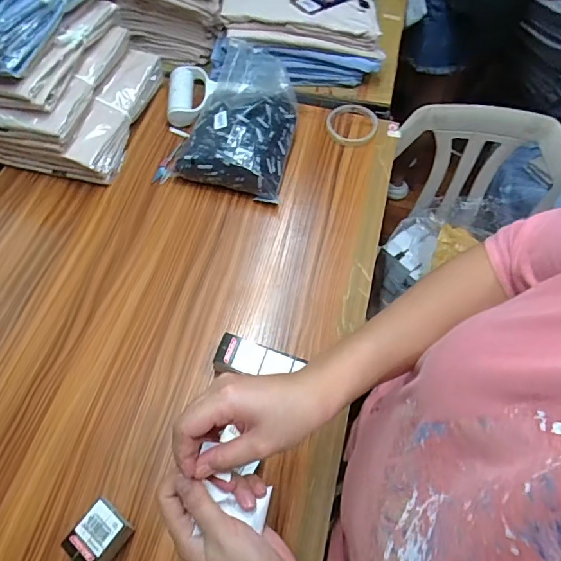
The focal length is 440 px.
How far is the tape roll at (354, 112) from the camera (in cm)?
74.5
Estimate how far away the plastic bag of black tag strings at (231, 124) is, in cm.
72.0
